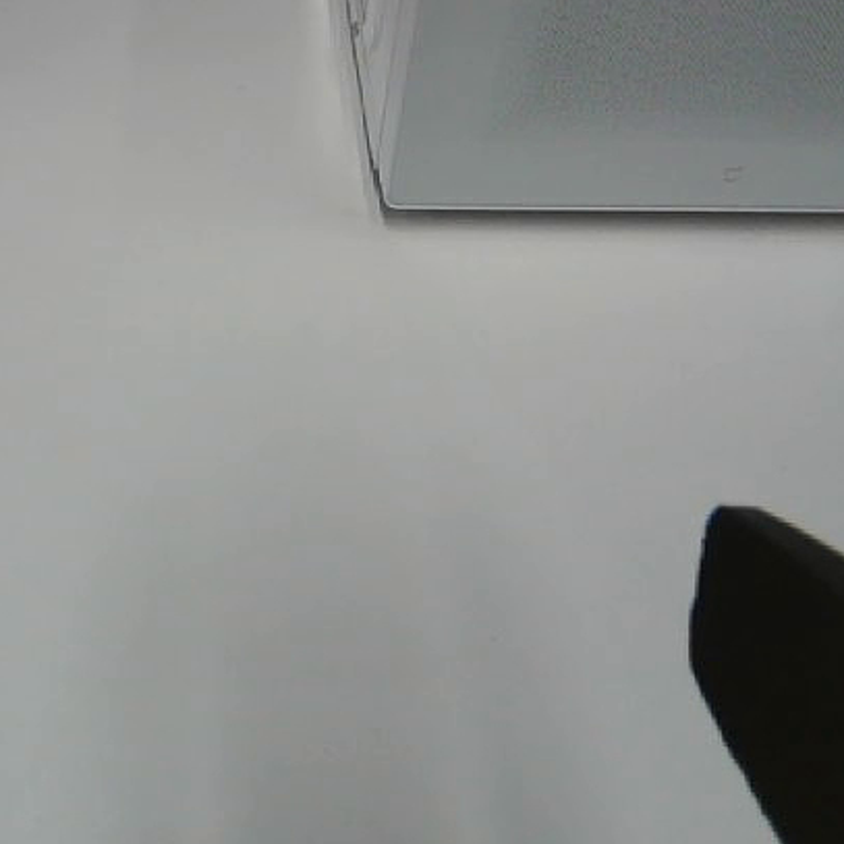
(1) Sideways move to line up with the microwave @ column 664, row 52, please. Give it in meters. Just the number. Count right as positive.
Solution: 0.17
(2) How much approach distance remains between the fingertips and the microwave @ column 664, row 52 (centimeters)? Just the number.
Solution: 36
